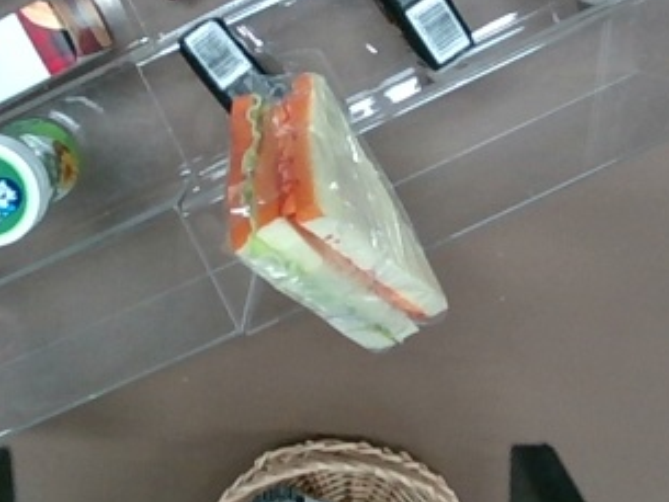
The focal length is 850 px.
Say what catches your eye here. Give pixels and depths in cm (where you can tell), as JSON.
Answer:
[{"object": "sandwich", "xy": [325, 211], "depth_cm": 32.6}, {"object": "small black carton", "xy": [216, 53], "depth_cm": 42.3}, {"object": "clear acrylic display stand", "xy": [577, 108]}]

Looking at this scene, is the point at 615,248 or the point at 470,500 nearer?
the point at 615,248

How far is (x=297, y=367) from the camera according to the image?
0.625m

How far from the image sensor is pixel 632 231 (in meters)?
0.598

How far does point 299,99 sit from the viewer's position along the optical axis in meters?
0.392

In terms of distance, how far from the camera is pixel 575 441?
2.110 ft

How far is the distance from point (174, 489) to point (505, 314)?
0.915 feet

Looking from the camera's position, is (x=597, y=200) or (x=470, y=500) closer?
(x=597, y=200)

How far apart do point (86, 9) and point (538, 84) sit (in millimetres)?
300

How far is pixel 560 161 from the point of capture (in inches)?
23.00

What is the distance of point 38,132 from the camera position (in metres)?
0.465

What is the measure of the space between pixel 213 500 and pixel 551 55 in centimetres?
40.8

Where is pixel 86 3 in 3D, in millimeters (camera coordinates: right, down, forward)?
(-154, -154, 509)

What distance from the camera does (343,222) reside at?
1.098ft

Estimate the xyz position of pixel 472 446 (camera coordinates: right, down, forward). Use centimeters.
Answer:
(10.2, 14.3, 64.3)

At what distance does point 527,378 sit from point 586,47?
0.241 metres

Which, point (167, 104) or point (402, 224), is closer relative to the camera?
point (402, 224)

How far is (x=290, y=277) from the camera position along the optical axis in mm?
357
